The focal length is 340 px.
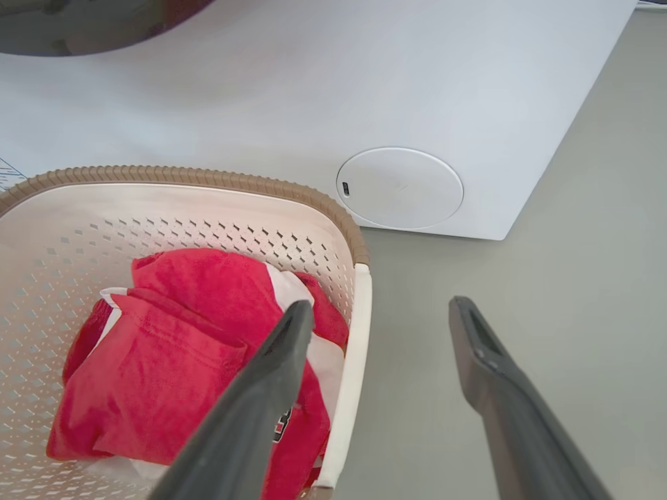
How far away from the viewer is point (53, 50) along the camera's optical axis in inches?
8.74

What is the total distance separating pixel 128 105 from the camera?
0.286 metres

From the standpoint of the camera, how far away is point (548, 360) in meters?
0.297

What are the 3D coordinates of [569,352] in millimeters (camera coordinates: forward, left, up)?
(298, -226, -98)

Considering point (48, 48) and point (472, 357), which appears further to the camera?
point (48, 48)

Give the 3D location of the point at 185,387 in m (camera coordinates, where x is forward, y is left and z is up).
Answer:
(0.233, 0.098, -0.092)

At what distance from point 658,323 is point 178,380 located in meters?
0.429

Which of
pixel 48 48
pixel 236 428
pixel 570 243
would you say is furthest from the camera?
pixel 570 243

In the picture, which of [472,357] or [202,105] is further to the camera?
[202,105]

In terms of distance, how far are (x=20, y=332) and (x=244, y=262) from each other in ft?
0.568

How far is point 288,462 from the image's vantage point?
0.774 ft

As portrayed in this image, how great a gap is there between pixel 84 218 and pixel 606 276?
19.07 inches

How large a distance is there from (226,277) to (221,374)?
76 mm

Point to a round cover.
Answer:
[399,188]

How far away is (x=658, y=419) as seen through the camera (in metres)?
0.255

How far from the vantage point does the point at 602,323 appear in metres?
0.304

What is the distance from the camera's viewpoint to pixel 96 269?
0.320 metres

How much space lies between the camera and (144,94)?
27.2 centimetres
